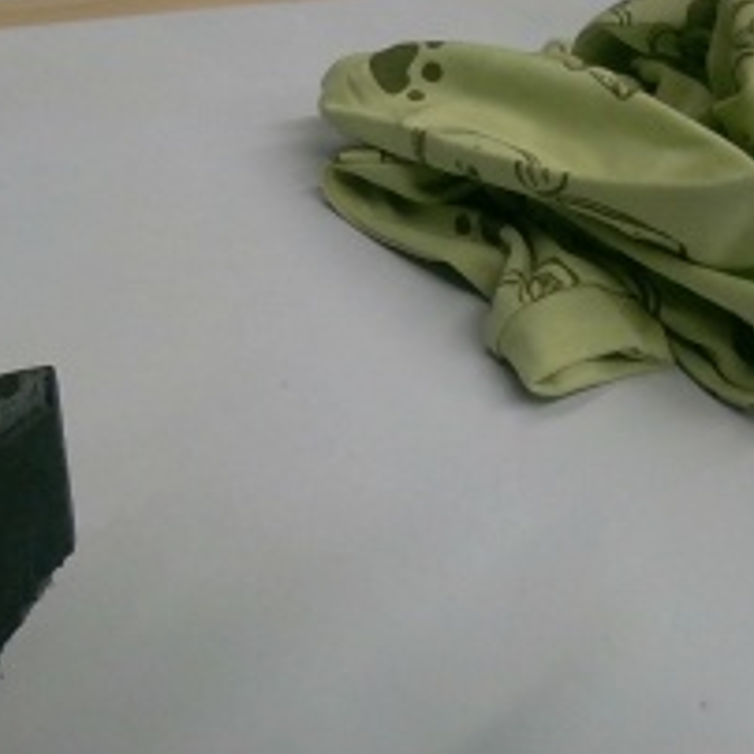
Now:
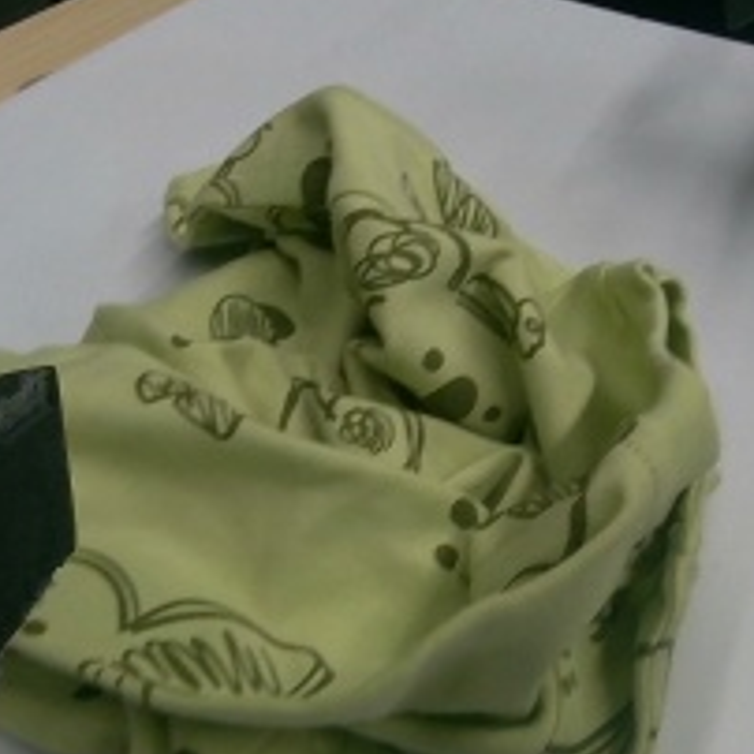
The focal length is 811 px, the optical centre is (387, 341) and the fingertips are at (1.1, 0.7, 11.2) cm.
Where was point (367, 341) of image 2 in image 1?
[722, 100]
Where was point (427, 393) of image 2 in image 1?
out of view
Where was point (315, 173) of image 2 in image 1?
[700, 4]
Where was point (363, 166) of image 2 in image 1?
out of view
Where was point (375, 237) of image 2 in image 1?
out of view
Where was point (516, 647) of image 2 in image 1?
out of view
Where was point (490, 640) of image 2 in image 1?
out of view
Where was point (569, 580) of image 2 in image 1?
out of view
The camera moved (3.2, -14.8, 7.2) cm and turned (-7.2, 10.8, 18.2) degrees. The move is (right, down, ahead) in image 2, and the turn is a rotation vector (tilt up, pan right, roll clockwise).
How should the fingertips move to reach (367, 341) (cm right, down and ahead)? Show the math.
Same point in image 1: (722, 100)
Lens distortion: small
With the camera's turn undone = (722, 100) rotated by (7.2, -10.8, -18.2) degrees = (463, -70)
Parallax in y = -70 - 341 = -411 px
Pixels from centre = -70 - 341 = -411 px
Depth = (focal length · move down - pixels from centre · move ahead) / parallax = (811 · (-14.8) - (-411) · 7.2) / (-411) = (-12002.8 - (-2959.2)) / (-411) = -9043.6 / (-411) = 22.0 cm
Right of the camera = (x - centre x) · depth / focal length = (367 - 387) · 22.0 / 811 = -0.5 cm
Down from the camera = (y - centre y) · depth / focal length = (341 - 341) · 22.0 / 811 = 0.0 cm
Offset = (right, down, depth) - fingertips = (-0.5, 0.0, 22.0) - (1.1, 0.7, 11.2) = (-1.6, -0.7, 10.8) cm
Is that point where the fingertips would close? no
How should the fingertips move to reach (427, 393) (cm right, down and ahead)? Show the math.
Same point in image 1: out of view, so can't triangulate
Estimated depth ≈ 21.2 cm
Right of the camera = (x - centre x) · depth / focal length = (427 - 387) · 21.2 / 811 = 1.0 cm
Down from the camera = (y - centre y) · depth / focal length = (393 - 341) · 21.2 / 811 = 1.4 cm
Offset = (right, down, depth) - fingertips = (1.0, 1.4, 21.2) - (1.1, 0.7, 11.2) = (-0.1, 0.7, 10.0) cm
Is that point where the fingertips would close? no
